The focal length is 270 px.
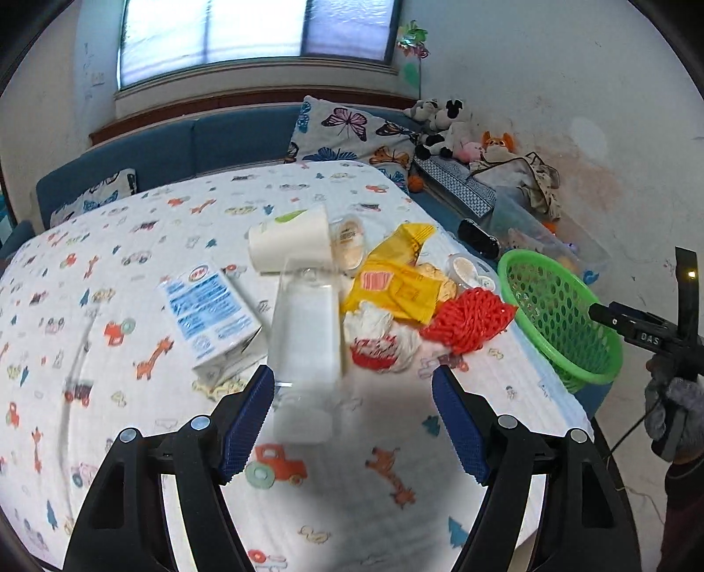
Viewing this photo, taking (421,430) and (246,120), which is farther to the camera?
(246,120)

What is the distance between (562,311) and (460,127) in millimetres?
1059

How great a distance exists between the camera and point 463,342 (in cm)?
21.9

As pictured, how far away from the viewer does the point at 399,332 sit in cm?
20.1

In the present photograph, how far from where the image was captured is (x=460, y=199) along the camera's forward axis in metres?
1.014

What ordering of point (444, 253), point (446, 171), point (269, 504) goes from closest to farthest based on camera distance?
1. point (269, 504)
2. point (444, 253)
3. point (446, 171)

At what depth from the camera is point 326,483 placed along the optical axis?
0.515ft

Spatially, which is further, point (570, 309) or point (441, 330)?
point (570, 309)

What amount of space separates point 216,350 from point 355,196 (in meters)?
0.359

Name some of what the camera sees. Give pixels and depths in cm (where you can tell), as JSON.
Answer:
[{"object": "clear plastic bottle", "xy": [308, 335]}, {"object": "milk carton", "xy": [210, 308], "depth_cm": 19.8}, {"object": "green basket", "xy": [567, 316], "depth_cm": 40.2}, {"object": "white paper cup", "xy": [286, 242], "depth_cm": 25.4}, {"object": "crumpled tissue", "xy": [379, 339], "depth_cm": 19.6}, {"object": "yellow wrapper", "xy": [396, 282], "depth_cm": 24.9}]

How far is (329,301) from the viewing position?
27.3 centimetres

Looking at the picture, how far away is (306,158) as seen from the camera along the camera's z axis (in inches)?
41.03

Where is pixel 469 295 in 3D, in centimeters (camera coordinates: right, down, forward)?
(10.7, -0.4, 22.9)

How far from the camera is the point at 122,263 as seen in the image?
27.5cm

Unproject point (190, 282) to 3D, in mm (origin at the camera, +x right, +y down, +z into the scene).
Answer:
(-144, -15, 213)

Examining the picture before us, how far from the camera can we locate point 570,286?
1.271ft

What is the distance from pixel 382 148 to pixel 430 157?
0.262m

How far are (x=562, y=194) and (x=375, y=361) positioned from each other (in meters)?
1.072
